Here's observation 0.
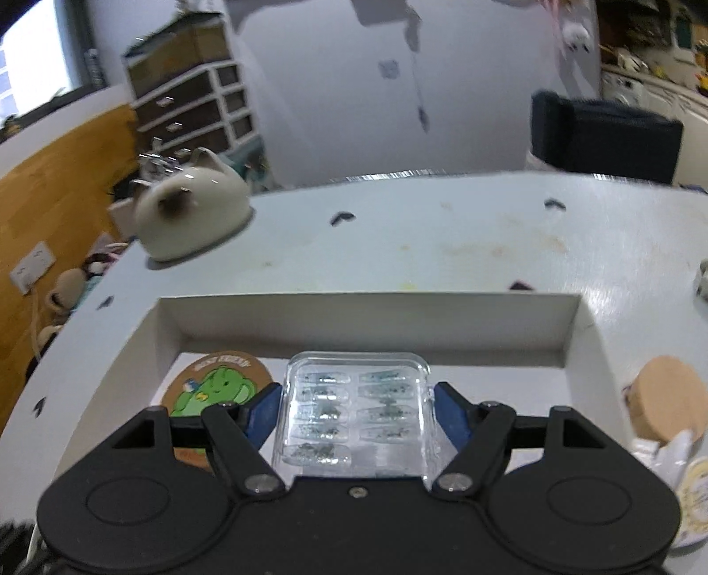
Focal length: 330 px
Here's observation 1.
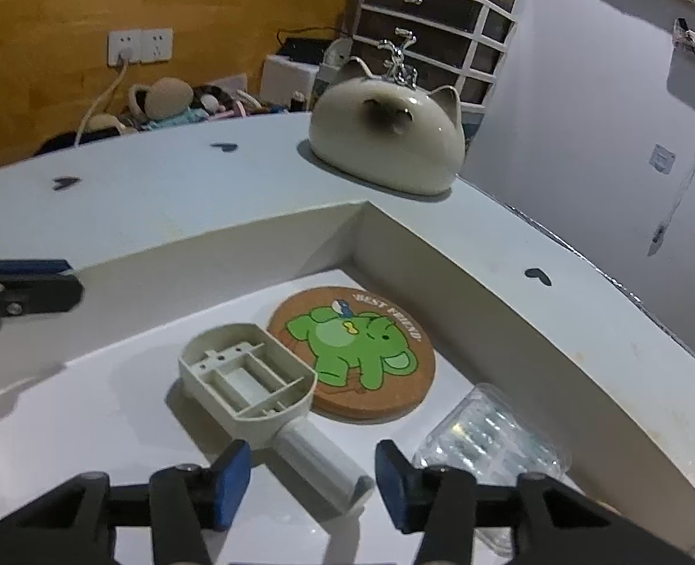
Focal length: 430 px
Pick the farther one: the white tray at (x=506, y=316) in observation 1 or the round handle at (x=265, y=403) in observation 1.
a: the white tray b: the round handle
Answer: a
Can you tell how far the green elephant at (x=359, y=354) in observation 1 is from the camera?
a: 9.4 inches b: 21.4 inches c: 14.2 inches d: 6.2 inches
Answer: a
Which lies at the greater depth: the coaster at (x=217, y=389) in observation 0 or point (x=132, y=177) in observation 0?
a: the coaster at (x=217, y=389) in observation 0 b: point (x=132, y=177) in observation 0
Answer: b
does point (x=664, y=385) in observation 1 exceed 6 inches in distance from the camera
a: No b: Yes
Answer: b
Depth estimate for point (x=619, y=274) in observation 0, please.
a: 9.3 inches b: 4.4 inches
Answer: a
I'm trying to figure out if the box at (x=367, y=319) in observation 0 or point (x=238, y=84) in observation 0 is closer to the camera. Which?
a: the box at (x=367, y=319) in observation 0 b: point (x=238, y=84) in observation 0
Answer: a
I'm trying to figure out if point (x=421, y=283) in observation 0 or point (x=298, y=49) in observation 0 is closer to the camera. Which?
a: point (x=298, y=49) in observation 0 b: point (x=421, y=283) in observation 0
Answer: b
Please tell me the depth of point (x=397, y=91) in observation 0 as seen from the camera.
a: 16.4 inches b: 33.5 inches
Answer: b
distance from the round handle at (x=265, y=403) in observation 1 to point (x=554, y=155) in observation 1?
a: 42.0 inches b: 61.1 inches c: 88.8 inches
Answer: a
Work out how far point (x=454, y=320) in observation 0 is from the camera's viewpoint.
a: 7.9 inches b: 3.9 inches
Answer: a
